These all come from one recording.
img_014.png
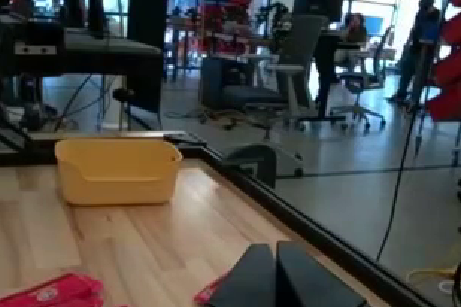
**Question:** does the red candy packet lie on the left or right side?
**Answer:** Left

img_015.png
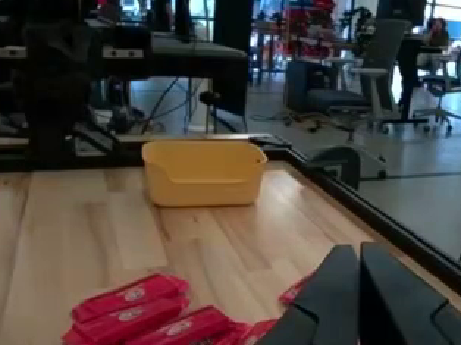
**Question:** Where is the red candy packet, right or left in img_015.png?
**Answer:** Left

